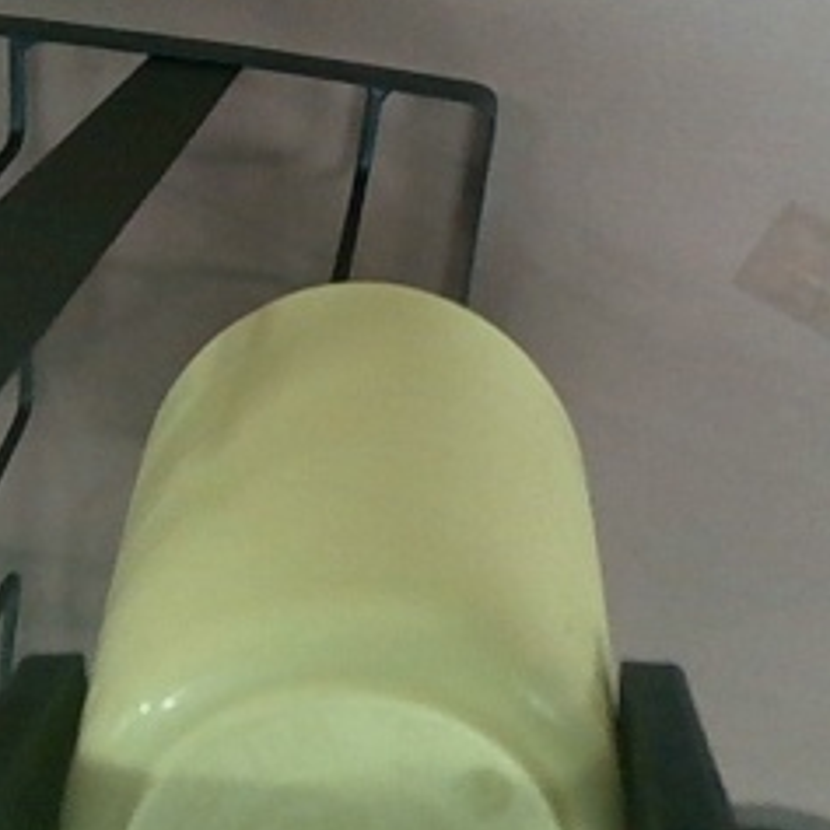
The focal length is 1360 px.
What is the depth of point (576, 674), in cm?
14.2
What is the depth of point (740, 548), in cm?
33.7
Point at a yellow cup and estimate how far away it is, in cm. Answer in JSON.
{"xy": [344, 821], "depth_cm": 13.2}
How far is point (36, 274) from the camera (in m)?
0.174
